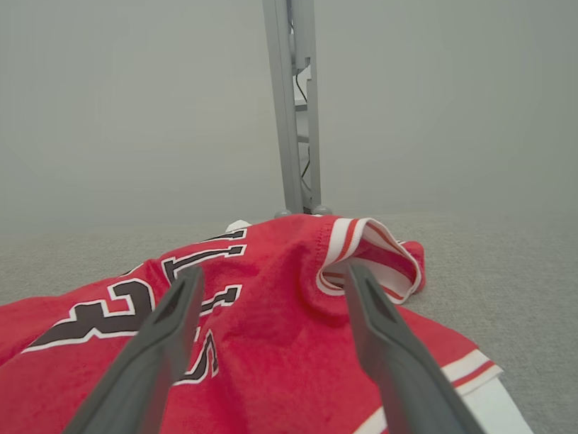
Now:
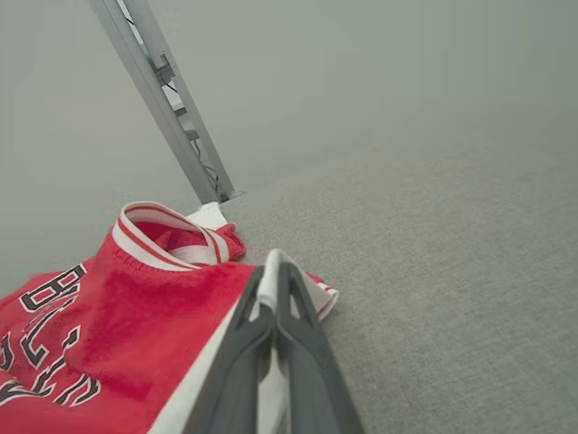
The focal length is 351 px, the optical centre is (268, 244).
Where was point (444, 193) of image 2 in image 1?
out of view
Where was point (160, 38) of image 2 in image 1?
[311, 43]
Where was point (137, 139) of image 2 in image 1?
[251, 126]
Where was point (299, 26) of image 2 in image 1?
[447, 70]
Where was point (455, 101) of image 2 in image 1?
[573, 192]
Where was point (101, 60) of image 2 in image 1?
[249, 43]
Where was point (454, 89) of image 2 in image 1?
[577, 180]
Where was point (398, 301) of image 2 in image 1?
[547, 395]
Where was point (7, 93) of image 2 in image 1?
[153, 46]
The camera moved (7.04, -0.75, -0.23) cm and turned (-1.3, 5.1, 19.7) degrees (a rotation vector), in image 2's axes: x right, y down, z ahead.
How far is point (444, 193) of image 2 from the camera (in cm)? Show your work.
Same point in image 1: out of view, so can't triangulate
Depth by eye ≈ 24.8 cm
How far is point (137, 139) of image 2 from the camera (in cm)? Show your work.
Same point in image 1: (251, 126)
Lens distortion: small
Corrected for the turn = (251, 126) rotated by (1.3, -5.1, -19.7) degrees = (179, 134)
Disparity in x = 179 - 137 = 42 px
Pixels from centre = 179 - 268 = -89 px
Depth = (focal length · move right - pixels from centre · move ahead) / disparity = (351 · 7.04 - (-89) · (-0.23)) / 42 = (2471.04 - 20.47) / 42 = 2450.57 / 42 = 58.3 cm
